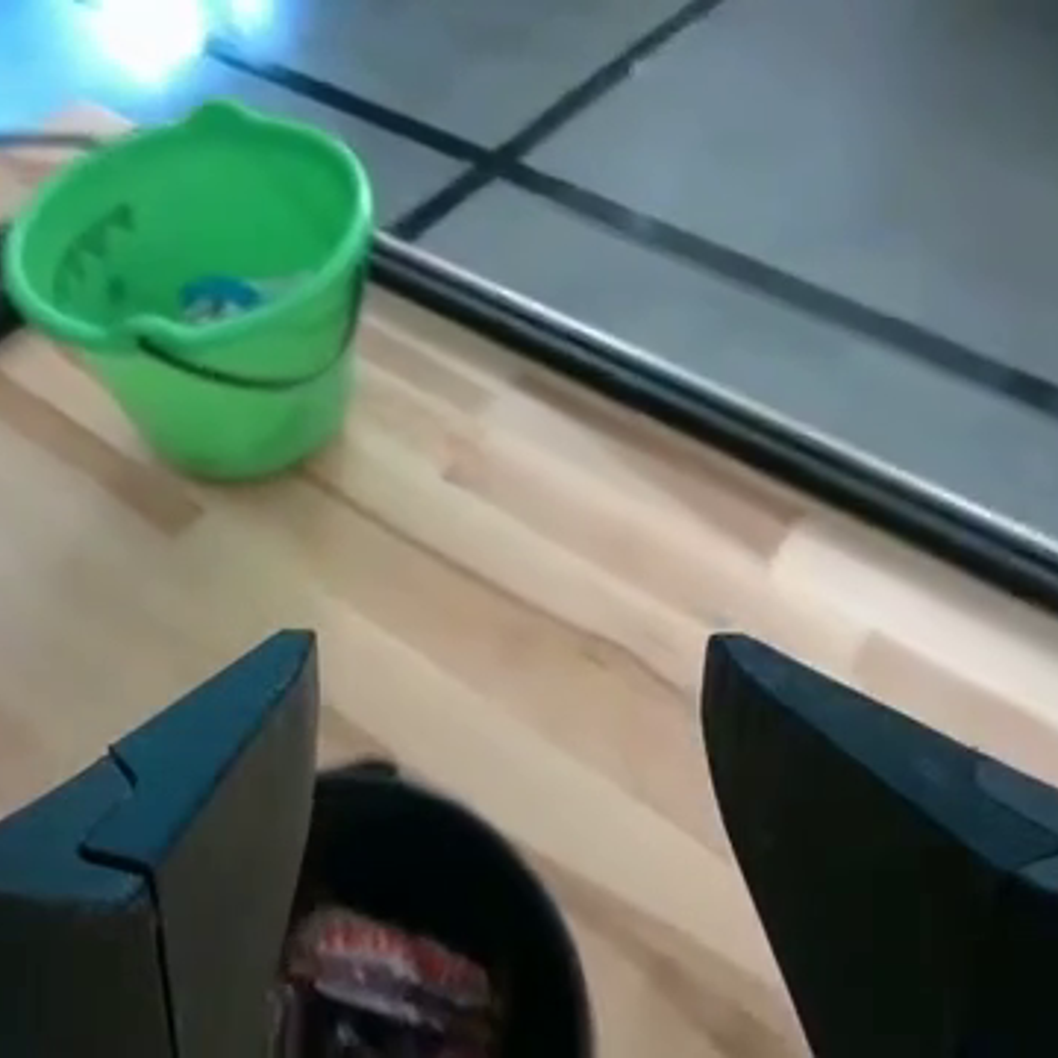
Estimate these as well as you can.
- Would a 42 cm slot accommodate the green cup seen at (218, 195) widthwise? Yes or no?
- Yes.
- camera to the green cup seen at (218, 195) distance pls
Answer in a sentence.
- That's 49.8 cm.
